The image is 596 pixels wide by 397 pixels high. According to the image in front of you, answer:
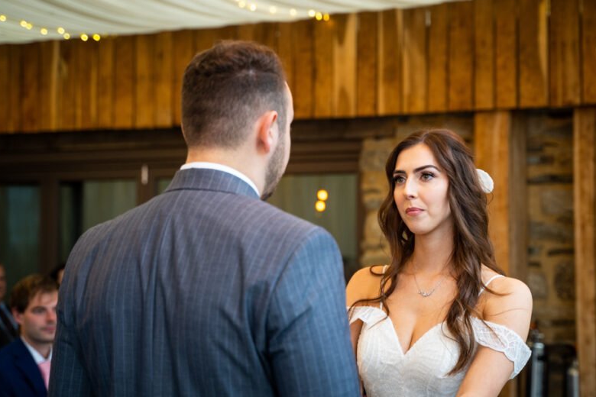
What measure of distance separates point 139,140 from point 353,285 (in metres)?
3.40

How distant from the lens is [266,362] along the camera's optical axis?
1435 mm

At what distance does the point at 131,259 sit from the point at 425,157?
4.76ft

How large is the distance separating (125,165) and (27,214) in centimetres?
104

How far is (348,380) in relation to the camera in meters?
1.46

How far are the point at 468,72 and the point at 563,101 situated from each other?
0.57 meters

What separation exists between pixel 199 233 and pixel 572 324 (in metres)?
3.81

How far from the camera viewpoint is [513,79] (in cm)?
480

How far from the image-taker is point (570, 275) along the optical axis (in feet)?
15.9

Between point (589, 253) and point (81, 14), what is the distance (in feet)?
10.0

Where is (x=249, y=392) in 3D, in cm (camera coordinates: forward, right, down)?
(144, -8, 32)

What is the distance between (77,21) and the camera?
4.99 metres

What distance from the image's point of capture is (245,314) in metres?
1.41

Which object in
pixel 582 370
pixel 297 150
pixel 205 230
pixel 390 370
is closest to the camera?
pixel 205 230

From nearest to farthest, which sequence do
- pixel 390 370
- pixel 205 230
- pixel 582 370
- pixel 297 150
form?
pixel 205 230 → pixel 390 370 → pixel 582 370 → pixel 297 150

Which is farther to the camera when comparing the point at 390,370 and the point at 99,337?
the point at 390,370

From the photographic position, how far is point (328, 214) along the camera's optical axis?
5599 millimetres

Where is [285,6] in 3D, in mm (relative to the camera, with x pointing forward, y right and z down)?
(4710, -69, -1051)

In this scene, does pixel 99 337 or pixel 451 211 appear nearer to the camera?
pixel 99 337

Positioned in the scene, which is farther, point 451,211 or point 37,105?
point 37,105

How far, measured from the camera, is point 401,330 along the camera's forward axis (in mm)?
2775

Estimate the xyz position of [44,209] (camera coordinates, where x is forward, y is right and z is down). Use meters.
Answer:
(6.48, -1.87, 0.08)

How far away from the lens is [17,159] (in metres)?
6.50
